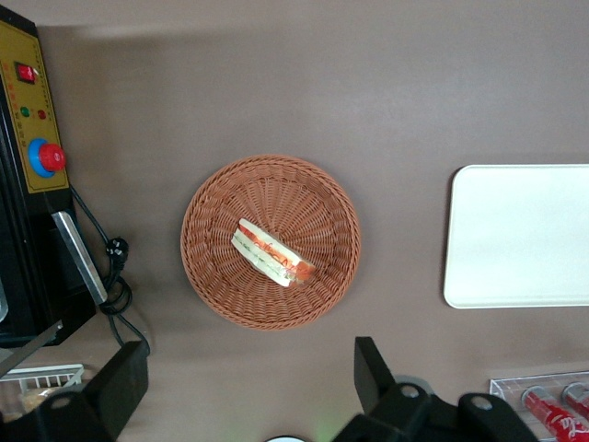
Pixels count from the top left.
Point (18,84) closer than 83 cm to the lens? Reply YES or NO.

YES.

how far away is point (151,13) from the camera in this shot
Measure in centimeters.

56.3 cm.

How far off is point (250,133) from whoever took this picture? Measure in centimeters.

60.2 cm.

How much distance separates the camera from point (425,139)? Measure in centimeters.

61.4 cm.

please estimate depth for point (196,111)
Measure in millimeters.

592 mm.

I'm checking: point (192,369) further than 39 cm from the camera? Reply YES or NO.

YES.

